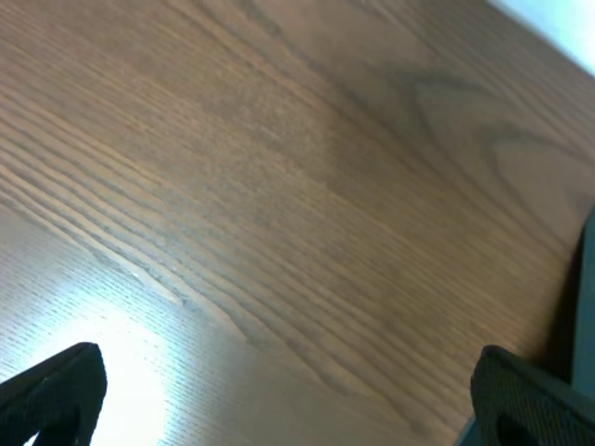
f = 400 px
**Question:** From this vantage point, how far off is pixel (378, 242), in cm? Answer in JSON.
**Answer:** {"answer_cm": 34.0}

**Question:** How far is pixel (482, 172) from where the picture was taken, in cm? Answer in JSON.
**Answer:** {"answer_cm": 35.1}

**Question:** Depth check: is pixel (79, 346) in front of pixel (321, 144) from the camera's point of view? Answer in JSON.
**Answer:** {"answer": true}

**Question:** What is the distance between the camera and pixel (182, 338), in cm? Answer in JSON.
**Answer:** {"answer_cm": 32.0}

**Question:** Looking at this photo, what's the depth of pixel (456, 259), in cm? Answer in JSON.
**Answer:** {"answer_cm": 35.0}

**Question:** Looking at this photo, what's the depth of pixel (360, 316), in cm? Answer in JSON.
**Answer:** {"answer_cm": 33.9}

